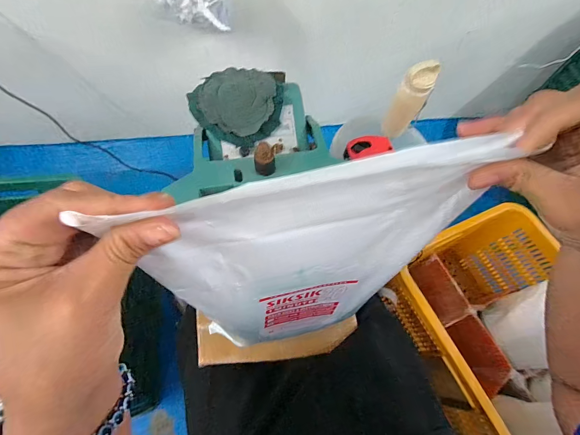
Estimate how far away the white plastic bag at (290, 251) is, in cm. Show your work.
Edges: (62, 222), (515, 137)
Actual size ≈ 37.5 cm
Size in pixels = √((515 − 62)² + (222 − 137)²) = 461 px
Focal length ≈ 300 px
Distance from the camera = focal length × actual size ÷ size in pixels = 300 × 37.5 ÷ 461 = 24.4 cm
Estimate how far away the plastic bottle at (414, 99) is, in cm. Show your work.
Edges: (430, 59), (390, 139)
Actual size ≈ 21.2 cm
Size in pixels = √((430 − 390)² + (139 − 59)²) = 89 px
Distance from the camera = focal length × actual size ÷ size in pixels = 300 × 21.2 ÷ 89 = 71.5 cm
